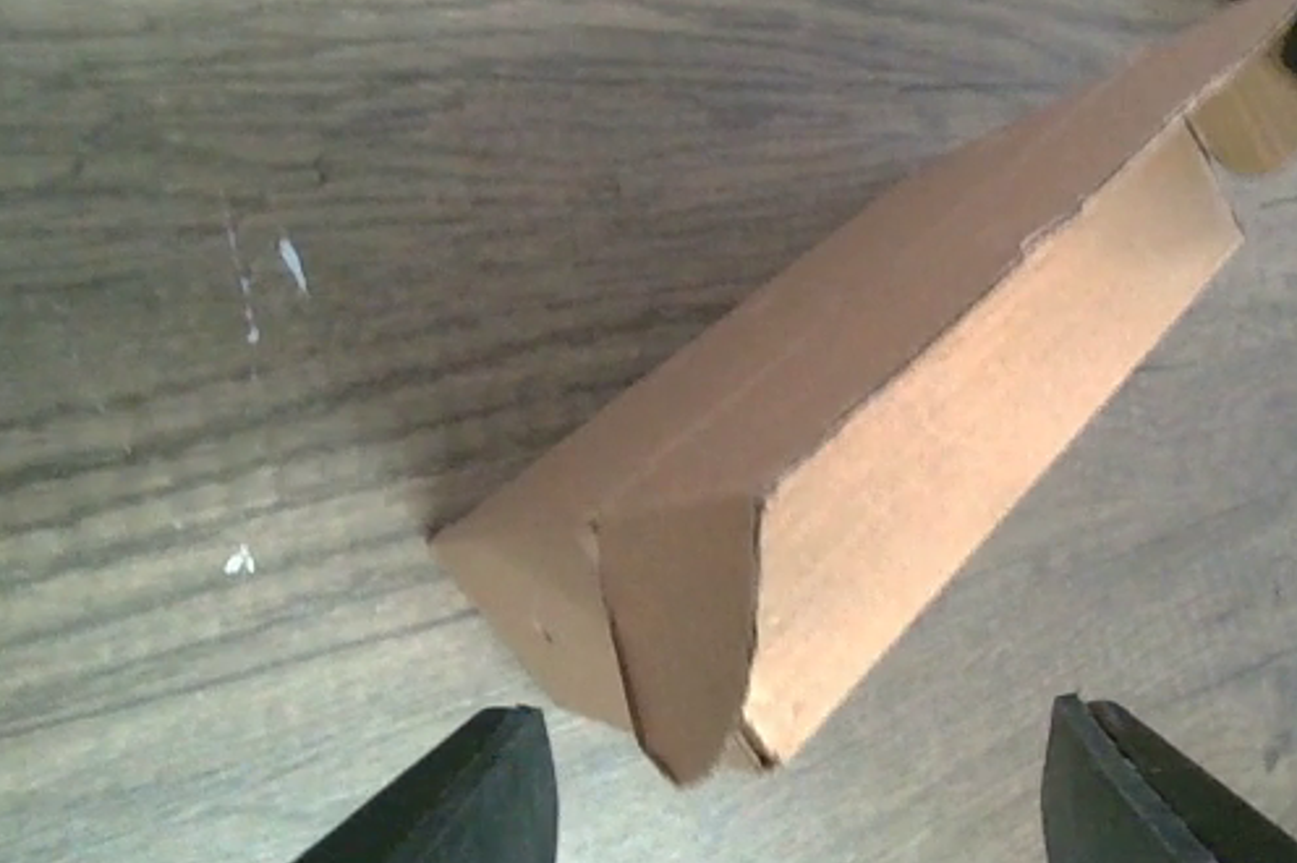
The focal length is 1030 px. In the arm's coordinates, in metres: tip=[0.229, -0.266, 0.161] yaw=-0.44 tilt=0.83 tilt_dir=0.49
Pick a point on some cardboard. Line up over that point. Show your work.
Cardboard: at (717, 553)
Where the gripper would land: (413, 672)
Gap right in the image ≈ 0.007 m
Gap up in the image ≈ 0.021 m
Image right, in the arm's axes = (cos(yaw), sin(yaw)) = (cos(-0.44), sin(-0.44)) = (0.905, -0.426)
Image up, in the arm's axes = (-sin(yaw), cos(yaw)) = (0.426, 0.905)
Move = gap right × image right + gap up × image up = 0.007 × (0.905, -0.426) + 0.021 × (0.426, 0.905) = (0.015, 0.016) m
Target = tip + move = (0.229, -0.266) + (0.015, 0.016) = (0.244, -0.250) m
Length of the move = √(0.015² + 0.016²) = 0.022 m
Lined up before moving (within 0.02 m)? 0.022 ≥ 0.02, so no
